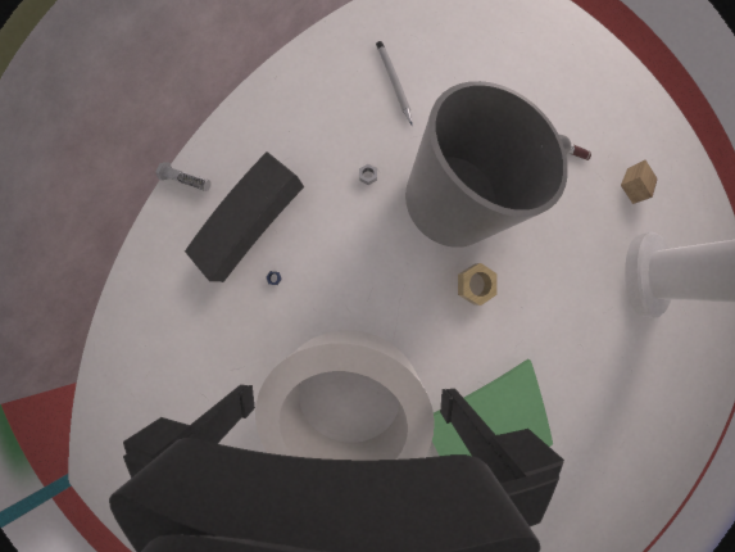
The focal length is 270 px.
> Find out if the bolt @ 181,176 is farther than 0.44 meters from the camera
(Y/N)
N
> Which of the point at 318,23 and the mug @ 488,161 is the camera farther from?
the point at 318,23
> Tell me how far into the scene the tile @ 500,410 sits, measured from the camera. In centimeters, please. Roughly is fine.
18 centimeters
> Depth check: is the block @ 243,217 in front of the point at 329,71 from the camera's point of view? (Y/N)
Y
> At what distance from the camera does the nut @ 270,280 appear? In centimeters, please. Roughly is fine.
19 centimeters
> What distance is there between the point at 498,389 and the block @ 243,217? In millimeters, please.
225 millimeters
